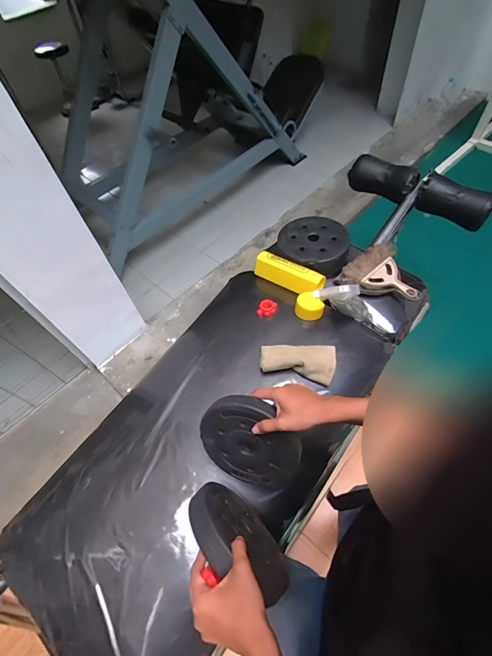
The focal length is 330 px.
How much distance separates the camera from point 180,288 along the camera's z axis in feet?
6.937

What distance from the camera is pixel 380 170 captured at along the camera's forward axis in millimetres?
1148

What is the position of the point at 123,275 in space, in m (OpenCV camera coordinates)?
(-0.763, -0.324, 2.071)

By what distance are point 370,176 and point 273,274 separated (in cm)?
64.2

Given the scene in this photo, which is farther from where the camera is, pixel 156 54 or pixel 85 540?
pixel 156 54

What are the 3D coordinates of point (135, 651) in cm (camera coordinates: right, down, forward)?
(-17.8, 52.1, 53.7)

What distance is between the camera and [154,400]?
2.380ft

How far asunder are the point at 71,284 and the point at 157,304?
3.199ft

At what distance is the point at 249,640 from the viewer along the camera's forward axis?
34.7 centimetres

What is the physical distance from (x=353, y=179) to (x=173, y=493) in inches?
46.60

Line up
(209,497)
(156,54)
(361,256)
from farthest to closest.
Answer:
(156,54)
(361,256)
(209,497)

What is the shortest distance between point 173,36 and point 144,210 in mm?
993

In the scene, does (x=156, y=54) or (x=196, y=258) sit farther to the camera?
(x=196, y=258)

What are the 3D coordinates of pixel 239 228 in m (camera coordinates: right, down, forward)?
(-0.046, -0.682, 2.276)

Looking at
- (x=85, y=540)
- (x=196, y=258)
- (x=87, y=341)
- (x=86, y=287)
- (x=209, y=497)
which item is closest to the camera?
(x=209, y=497)

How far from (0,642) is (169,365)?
1.144 meters

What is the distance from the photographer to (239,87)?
188.8 centimetres

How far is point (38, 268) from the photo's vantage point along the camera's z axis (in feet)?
3.361

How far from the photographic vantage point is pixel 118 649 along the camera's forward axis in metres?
0.540

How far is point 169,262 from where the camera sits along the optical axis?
2.169 m

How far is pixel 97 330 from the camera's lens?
1345 mm

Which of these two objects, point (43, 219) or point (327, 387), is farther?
point (43, 219)

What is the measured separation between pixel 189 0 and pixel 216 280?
3.942 feet
